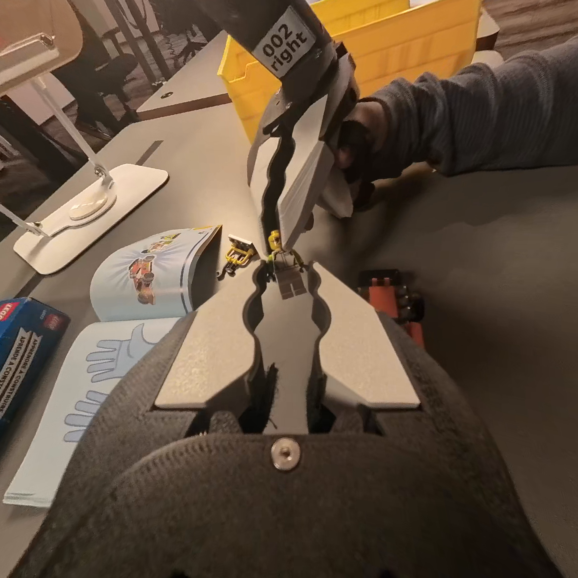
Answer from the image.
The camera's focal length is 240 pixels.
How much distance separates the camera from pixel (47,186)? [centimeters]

232.2

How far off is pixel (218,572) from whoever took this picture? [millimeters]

37

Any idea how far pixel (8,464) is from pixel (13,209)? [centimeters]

318.4

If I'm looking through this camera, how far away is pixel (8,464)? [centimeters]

18.5

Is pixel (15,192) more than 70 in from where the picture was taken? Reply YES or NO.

YES

